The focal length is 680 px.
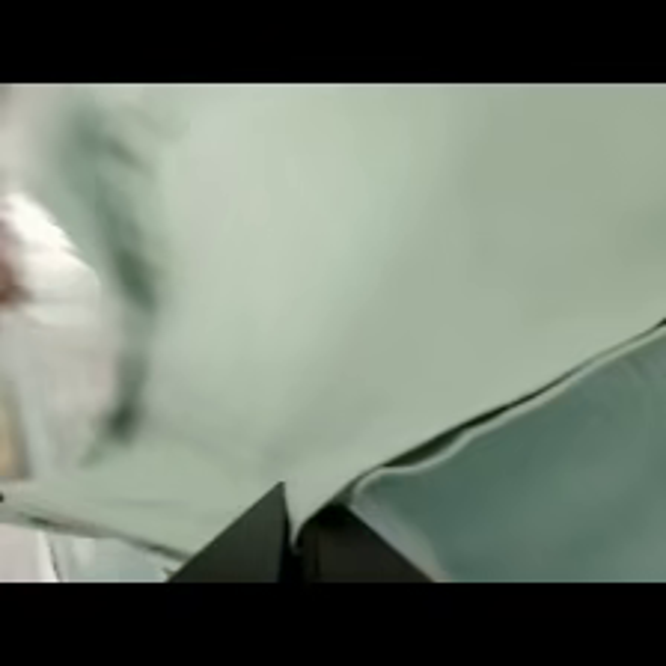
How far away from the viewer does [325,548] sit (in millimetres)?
150

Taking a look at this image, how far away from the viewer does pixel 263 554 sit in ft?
0.467

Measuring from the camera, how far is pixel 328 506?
0.173 meters

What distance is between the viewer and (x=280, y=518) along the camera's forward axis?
0.544ft

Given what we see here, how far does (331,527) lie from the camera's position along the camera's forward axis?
0.158 m
